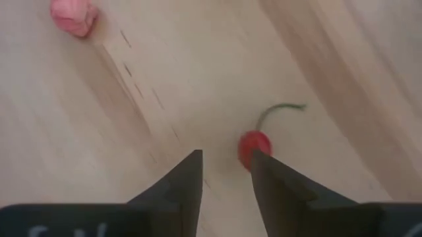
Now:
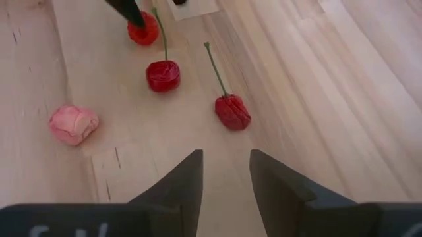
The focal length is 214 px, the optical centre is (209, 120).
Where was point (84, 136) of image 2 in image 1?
[88, 24]
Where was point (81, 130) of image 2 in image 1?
[83, 15]
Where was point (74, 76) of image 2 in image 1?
out of view
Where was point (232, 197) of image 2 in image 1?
[240, 50]
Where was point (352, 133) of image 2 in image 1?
out of view
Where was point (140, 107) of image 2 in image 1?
out of view
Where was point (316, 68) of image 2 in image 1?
out of view
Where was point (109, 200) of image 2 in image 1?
[131, 76]
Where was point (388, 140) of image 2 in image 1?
out of view
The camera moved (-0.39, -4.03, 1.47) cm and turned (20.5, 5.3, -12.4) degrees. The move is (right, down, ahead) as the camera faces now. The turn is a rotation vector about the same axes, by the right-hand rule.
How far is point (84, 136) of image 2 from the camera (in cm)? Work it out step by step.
Match in image 1: (88, 24)
Lens distortion: small
Corrected for the turn = (88, 24) rotated by (-20.5, -5.3, 12.4) degrees = (90, 80)
Disparity in y = 80 - 136 = -56 px
Pixels from centre = 80 - 120 = -40 px
Depth = (focal length · move down - pixels from centre · move ahead) / disparity = (214 · (-4.03) - (-40) · 1.47) / (-56) = (-862.42 - (-58.8)) / (-56) = -803.62 / (-56) = 14.4 cm
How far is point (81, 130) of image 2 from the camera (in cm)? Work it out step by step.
Match in image 1: (83, 15)
Lens distortion: small
Corrected for the turn = (83, 15) rotated by (-20.5, -5.3, 12.4) degrees = (89, 71)
Disparity in y = 71 - 130 = -59 px
Pixels from centre = 71 - 120 = -49 px
Depth = (focal length · move down - pixels from centre · move ahead) / disparity = (214 · (-4.03) - (-49) · 1.47) / (-59) = (-862.42 - (-72.03)) / (-59) = -790.39 / (-59) = 13.4 cm
